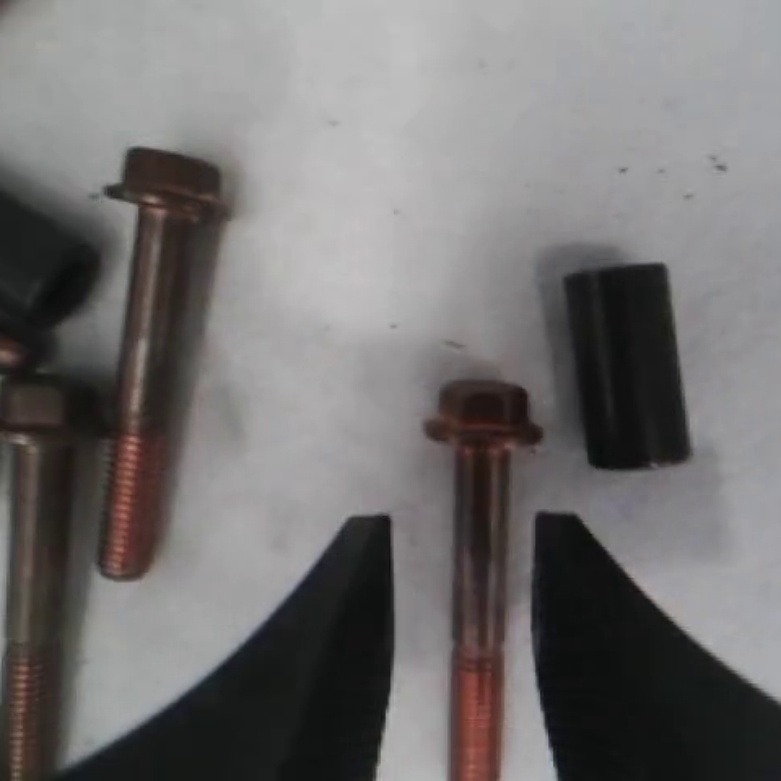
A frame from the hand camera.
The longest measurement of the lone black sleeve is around 3.3 cm.
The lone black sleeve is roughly 1.7 cm across.
